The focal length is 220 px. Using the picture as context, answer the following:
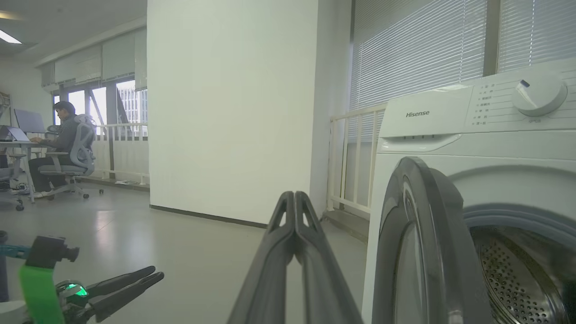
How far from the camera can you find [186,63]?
6.856 feet

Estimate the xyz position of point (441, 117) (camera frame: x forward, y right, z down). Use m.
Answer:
(0.415, 0.296, -0.119)

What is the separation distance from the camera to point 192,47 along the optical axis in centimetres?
203.6

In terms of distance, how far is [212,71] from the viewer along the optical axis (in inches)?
79.86

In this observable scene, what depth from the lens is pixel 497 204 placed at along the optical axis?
13.14 inches

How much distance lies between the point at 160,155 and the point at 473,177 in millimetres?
2459

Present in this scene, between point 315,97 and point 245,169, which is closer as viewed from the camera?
point 315,97

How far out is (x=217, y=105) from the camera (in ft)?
6.77

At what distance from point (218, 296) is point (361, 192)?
4.406ft

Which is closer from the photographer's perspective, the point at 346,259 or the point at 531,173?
the point at 531,173

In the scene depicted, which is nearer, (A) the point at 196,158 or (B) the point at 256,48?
(B) the point at 256,48

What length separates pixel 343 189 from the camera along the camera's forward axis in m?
2.09

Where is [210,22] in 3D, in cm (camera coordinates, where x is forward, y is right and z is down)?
(191.8, -67.5, -139.1)

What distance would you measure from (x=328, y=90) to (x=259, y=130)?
720 mm

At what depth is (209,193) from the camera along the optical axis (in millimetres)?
2181

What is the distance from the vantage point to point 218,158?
212.2cm

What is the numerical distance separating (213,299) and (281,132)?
1308mm

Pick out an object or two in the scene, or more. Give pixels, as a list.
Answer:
- seated person [65, 130]
